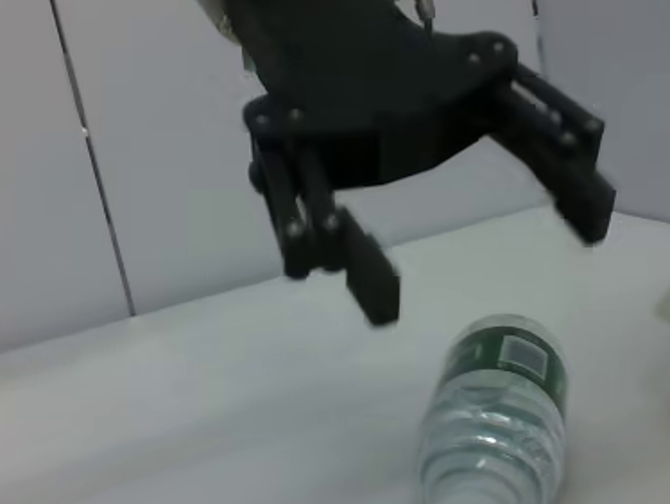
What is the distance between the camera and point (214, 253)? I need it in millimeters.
~918 millimeters
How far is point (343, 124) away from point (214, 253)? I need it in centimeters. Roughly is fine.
~60 centimeters
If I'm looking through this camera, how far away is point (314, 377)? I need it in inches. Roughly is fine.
~26 inches
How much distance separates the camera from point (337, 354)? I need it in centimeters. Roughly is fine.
~70 centimeters
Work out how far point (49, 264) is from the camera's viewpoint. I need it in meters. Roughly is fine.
~0.88 meters
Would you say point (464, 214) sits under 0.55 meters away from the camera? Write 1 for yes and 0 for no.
0
